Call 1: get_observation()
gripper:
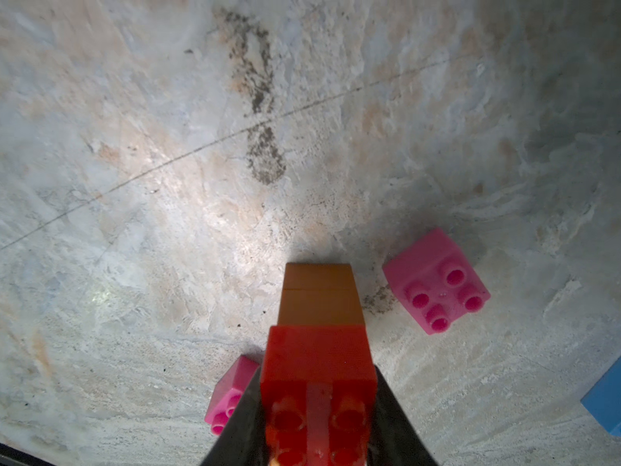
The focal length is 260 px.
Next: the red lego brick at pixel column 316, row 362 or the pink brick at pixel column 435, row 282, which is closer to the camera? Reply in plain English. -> When the red lego brick at pixel column 316, row 362 and the pink brick at pixel column 435, row 282 are compared by distance to the camera, the closer is the red lego brick.
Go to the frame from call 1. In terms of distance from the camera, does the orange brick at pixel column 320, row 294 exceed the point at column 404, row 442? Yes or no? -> yes
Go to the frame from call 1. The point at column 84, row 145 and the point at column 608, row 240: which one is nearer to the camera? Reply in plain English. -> For the point at column 84, row 145 versus the point at column 608, row 240, closer to the camera is the point at column 84, row 145.
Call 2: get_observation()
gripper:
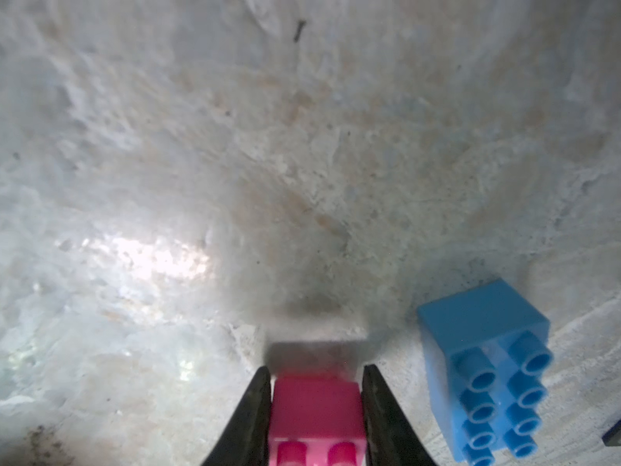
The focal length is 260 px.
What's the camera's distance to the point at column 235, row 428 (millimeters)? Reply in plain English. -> Looking through the camera, the point at column 235, row 428 is about 68 mm away.
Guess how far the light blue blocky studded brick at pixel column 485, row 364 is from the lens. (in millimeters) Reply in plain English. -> The light blue blocky studded brick at pixel column 485, row 364 has a depth from the camera of 75 mm.
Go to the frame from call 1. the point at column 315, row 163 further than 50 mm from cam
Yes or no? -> yes
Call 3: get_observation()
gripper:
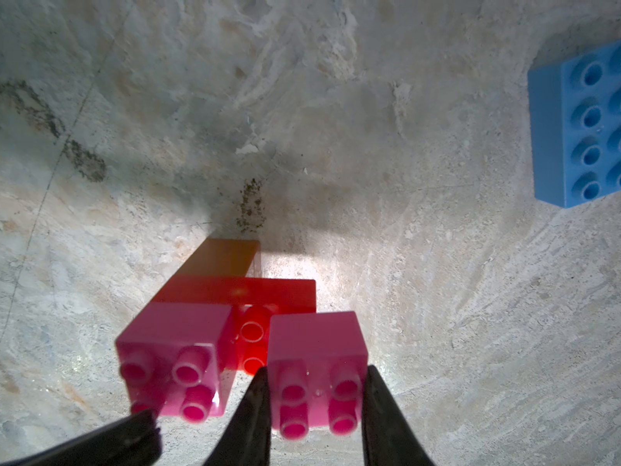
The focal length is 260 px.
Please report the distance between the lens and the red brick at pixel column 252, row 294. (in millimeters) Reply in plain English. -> The red brick at pixel column 252, row 294 sits 107 mm from the camera.
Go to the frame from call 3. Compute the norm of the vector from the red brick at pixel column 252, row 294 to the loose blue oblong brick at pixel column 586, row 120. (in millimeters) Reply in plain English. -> The distance of the red brick at pixel column 252, row 294 from the loose blue oblong brick at pixel column 586, row 120 is about 161 mm.
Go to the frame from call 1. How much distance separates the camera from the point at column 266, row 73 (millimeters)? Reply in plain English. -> The camera sees the point at column 266, row 73 at a depth of 93 mm.
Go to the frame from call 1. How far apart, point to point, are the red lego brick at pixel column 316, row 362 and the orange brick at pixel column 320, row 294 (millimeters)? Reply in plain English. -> Measured point to point, the red lego brick at pixel column 316, row 362 and the orange brick at pixel column 320, row 294 are 31 mm apart.
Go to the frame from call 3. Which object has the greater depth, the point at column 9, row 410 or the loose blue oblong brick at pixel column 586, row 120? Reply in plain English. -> Of the point at column 9, row 410 and the loose blue oblong brick at pixel column 586, row 120, the one sitting further away is the point at column 9, row 410.
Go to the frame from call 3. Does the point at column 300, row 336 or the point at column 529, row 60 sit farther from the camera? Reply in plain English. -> Between the point at column 300, row 336 and the point at column 529, row 60, the greater distance from the camera belongs to the point at column 529, row 60.
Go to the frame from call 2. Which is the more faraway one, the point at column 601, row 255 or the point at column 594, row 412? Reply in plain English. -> Of the point at column 601, row 255 and the point at column 594, row 412, the camera is farther from the point at column 594, row 412.
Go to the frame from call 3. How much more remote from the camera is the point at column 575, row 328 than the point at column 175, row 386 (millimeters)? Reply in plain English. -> The front-to-back separation from the point at column 175, row 386 back to the point at column 575, row 328 is 90 mm.
